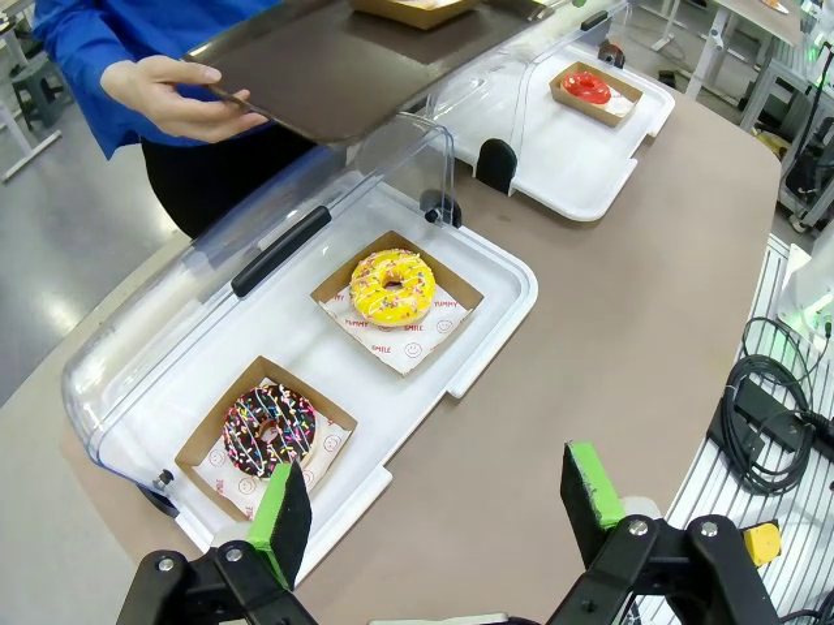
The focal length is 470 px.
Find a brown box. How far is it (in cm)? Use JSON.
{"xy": [192, 455], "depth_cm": 42.2}
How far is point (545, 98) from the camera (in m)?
0.740
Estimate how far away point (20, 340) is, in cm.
145.3
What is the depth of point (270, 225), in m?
0.354
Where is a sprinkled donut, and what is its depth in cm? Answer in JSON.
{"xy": [270, 422], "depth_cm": 42.1}
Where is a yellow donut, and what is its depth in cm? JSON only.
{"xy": [392, 283], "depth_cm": 51.7}
